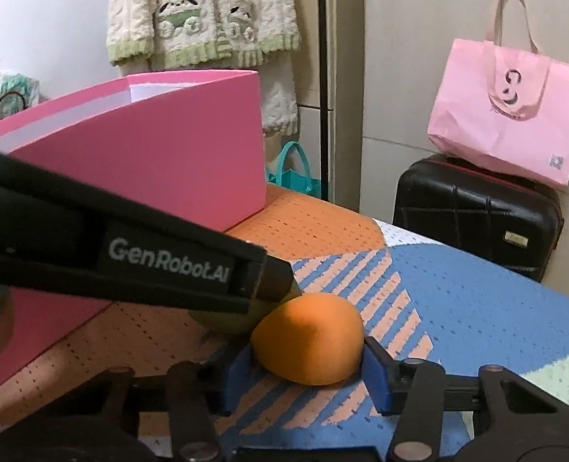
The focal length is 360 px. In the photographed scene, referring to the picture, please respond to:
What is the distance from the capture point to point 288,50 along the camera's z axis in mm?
1027

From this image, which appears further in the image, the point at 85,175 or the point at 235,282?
the point at 85,175

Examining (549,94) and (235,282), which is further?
(549,94)

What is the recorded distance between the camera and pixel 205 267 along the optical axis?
0.079 m

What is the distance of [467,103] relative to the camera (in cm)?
64.1

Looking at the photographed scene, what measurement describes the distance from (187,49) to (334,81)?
46.7 centimetres

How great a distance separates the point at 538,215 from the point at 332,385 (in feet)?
2.021

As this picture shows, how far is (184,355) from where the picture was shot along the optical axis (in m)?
0.168

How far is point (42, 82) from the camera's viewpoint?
3.608ft

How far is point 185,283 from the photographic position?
7.5 centimetres

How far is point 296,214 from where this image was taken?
0.285 meters

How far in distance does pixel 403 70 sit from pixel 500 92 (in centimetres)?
27.6

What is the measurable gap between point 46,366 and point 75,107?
0.266 meters

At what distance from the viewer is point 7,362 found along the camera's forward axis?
14.6 cm

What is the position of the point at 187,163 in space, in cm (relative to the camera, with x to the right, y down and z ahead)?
(-6.0, -4.2, 21.7)

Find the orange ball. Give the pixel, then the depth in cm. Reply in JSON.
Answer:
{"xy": [308, 339], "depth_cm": 13.5}

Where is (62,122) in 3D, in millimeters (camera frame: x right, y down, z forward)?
(-224, -115, 306)

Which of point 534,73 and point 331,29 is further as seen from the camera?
point 331,29
